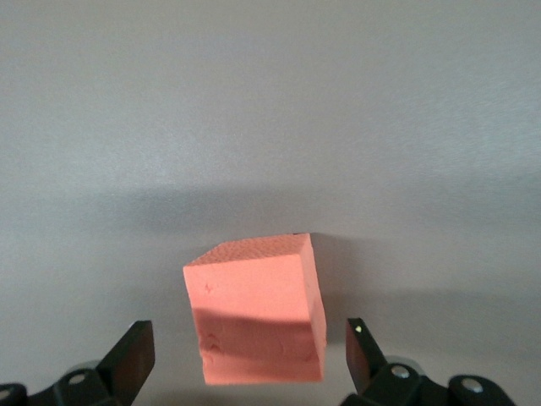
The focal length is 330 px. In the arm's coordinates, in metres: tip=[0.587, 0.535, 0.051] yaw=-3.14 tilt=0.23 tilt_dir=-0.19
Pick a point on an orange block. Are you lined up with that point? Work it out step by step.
Orange block: pixel (258, 309)
Spot straight below the gripper: (251, 323)
Gap right in the image ≈ 0.006 m
Gap up in the image ≈ 0.012 m
Image right, in the arm's axes = (cos(yaw), sin(yaw)) = (cos(-3.14), sin(-3.14)) = (-1.000, -0.002)
Image up, in the arm's axes = (-sin(yaw), cos(yaw)) = (0.002, -1.000)
Move = gap right × image right + gap up × image up = 0.006 × (-1.000, -0.002) + 0.012 × (0.002, -1.000) = (-0.006, -0.012) m
Target = tip + move = (0.587, 0.535) + (-0.006, -0.012) = (0.581, 0.523) m
Distance to move = √((-0.006)² + (-0.012)²) = 0.013 m
Lined up (within 0.02 m)? 0.013 < 0.02, so yes
